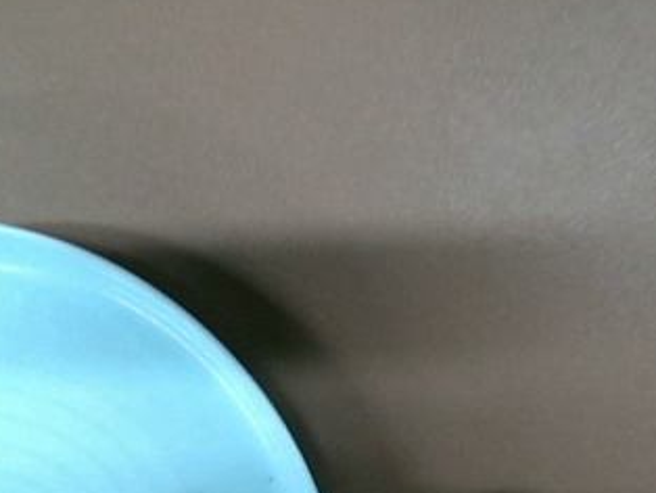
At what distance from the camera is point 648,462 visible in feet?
0.607

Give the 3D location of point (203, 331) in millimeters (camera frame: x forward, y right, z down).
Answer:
(195, -29, 20)

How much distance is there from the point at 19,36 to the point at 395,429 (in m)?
0.132

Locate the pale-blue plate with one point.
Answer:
[3,443]

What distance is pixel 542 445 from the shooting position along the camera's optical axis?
0.621 feet

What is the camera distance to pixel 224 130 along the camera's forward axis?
200mm

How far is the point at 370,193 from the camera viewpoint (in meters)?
0.194

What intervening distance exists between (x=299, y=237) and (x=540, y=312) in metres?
0.060

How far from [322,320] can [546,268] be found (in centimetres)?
5.5

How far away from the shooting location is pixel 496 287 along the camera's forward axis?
0.190 m

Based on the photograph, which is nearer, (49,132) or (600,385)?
(600,385)

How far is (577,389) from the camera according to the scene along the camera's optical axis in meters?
0.187

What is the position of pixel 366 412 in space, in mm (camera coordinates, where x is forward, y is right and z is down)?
(197, 10, 41)

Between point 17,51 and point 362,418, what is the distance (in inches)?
4.83

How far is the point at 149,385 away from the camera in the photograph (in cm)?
20.4

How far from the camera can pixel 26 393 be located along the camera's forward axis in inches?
8.26

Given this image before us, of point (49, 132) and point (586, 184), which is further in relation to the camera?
point (49, 132)

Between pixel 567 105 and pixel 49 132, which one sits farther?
pixel 49 132
